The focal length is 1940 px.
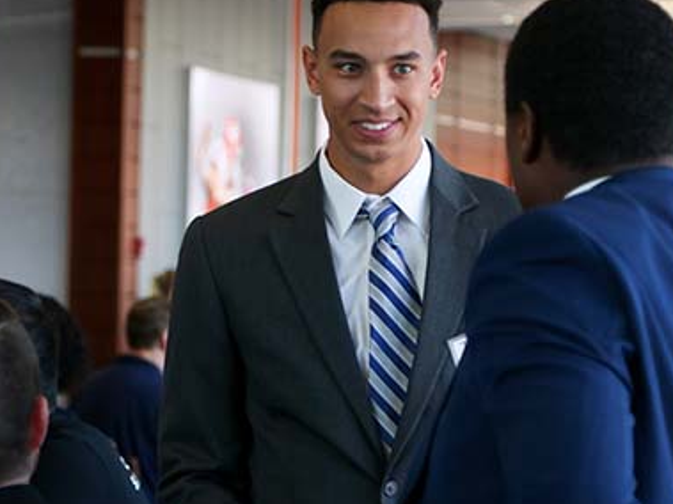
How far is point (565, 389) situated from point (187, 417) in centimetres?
92

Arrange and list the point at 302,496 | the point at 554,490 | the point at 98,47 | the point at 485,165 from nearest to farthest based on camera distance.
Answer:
1. the point at 554,490
2. the point at 302,496
3. the point at 98,47
4. the point at 485,165

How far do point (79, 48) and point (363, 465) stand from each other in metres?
13.8

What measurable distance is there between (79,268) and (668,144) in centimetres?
1439

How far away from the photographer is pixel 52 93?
618 inches

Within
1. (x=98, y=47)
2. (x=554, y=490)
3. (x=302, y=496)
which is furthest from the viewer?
(x=98, y=47)

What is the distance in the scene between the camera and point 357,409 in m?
2.20

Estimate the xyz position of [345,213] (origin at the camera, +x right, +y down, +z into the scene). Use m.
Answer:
(0.01, -0.05, 2.37)

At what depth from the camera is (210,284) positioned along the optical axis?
234cm

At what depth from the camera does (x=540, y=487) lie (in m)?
1.48

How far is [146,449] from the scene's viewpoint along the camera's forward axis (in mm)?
6216

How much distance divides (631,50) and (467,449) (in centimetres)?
35

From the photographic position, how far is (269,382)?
226 cm

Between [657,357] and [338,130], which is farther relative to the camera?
[338,130]

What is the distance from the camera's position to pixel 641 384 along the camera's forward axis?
1.53 metres

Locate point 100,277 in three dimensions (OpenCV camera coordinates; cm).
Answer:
(-191, 21, 1573)

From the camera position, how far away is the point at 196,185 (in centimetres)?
1658

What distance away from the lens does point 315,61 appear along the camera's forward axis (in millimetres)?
2469

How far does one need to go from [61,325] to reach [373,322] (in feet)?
4.93

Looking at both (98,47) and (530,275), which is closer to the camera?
(530,275)

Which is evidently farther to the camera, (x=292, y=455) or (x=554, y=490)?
(x=292, y=455)

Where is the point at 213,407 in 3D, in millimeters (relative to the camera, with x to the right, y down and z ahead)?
(-145, 184, 2302)

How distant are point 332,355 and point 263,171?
15664 mm
